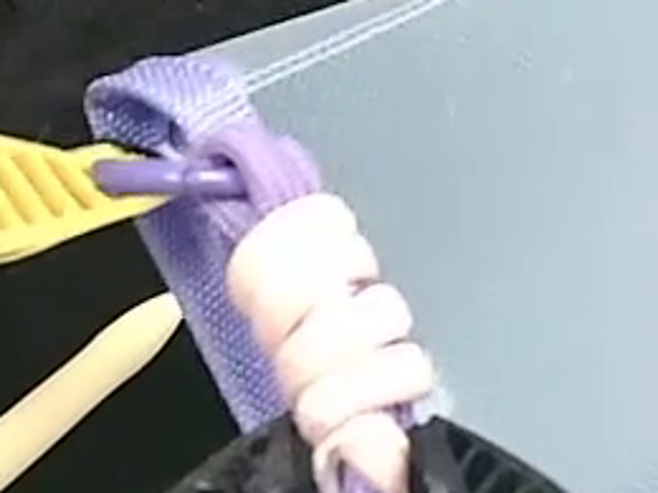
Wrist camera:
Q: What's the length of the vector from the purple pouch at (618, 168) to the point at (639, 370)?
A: 0.047 m
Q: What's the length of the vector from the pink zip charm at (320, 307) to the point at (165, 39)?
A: 0.148 m
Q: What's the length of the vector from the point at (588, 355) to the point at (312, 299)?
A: 0.137 m
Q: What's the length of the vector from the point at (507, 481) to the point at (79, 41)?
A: 0.174 m
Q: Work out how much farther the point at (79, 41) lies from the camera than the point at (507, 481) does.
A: 0.143 m
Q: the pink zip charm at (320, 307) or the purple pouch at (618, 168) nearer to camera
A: the pink zip charm
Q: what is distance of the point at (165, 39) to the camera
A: 0.264 m
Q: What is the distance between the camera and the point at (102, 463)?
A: 0.249 m
